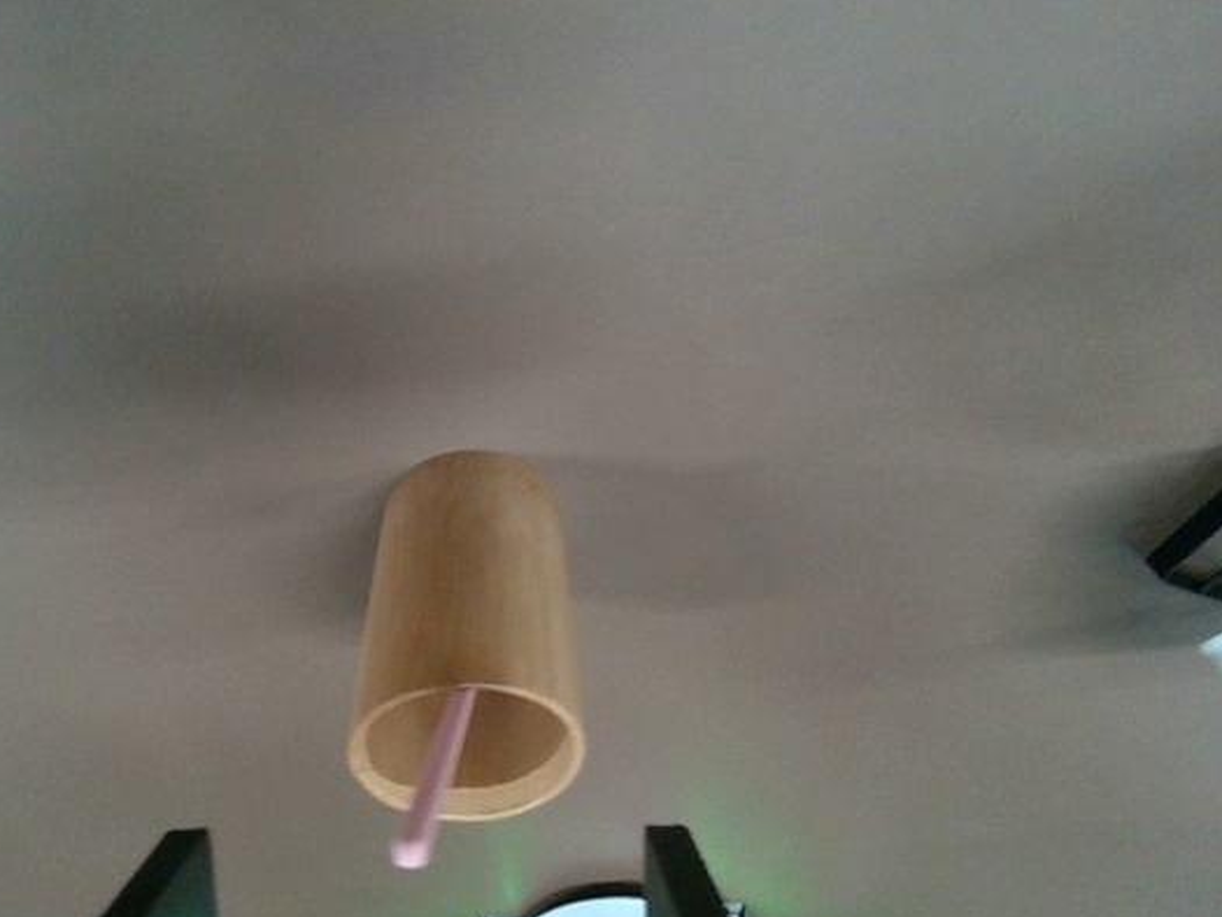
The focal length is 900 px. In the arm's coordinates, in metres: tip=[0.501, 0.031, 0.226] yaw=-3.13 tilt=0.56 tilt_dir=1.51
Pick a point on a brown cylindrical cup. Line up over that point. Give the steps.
Brown cylindrical cup: at (464, 638)
Spot straight below the gripper: (480, 306)
Gap right in the picture ≈ -0.003 m
Gap up in the picture ≈ -0.071 m
Picture right, in the arm's axes = (cos(yaw), sin(yaw)) = (cos(-3.13), sin(-3.13)) = (-1.000, -0.012)
Picture up, in the arm's axes = (-sin(yaw), cos(yaw)) = (0.012, -1.000)
Move = gap right · picture right + gap up · picture up = -0.003 · (-1.000, -0.012) + (-0.071) · (0.012, -1.000) = (0.002, 0.071) m
New position = tip + move = (0.501, 0.031) + (0.002, 0.071) = (0.503, 0.102) m
Length of the move = √(0.002² + 0.071²) = 0.071 m
Lined up before moving (within 0.02 m)? 0.071 ≥ 0.02, so no
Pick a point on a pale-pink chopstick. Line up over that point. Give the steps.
Pale-pink chopstick: at (436, 787)
Spot straight below the gripper: (480, 306)
Gap right in the picture ≈ -0.007 m
Gap up in the picture ≈ -0.064 m
Picture right, in the arm's axes = (cos(yaw), sin(yaw)) = (cos(-3.13), sin(-3.13)) = (-1.000, -0.012)
Picture up, in the arm's axes = (-sin(yaw), cos(yaw)) = (0.012, -1.000)
Move = gap right · picture right + gap up · picture up = -0.007 · (-1.000, -0.012) + (-0.064) · (0.012, -1.000) = (0.006, 0.064) m
New position = tip + move = (0.501, 0.031) + (0.006, 0.064) = (0.507, 0.095) m
Length of the move = √(0.006² + 0.064²) = 0.064 m
Lined up before moving (within 0.02 m)? 0.064 ≥ 0.02, so no
